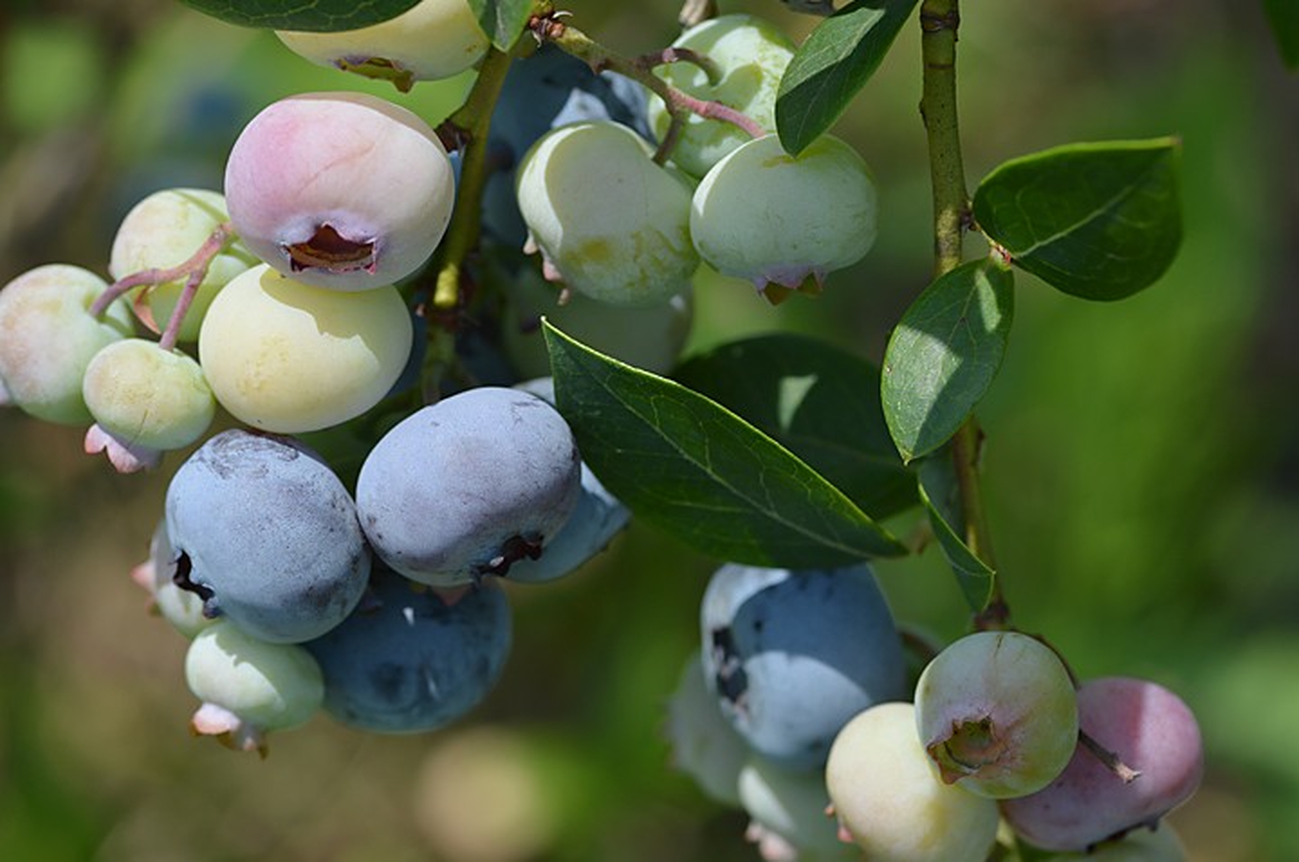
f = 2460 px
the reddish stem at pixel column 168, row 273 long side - 0.4 inches
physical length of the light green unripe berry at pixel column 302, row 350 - 0.5 inches
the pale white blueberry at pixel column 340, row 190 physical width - 0.6 inches
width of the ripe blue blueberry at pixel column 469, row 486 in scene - 0.6 inches
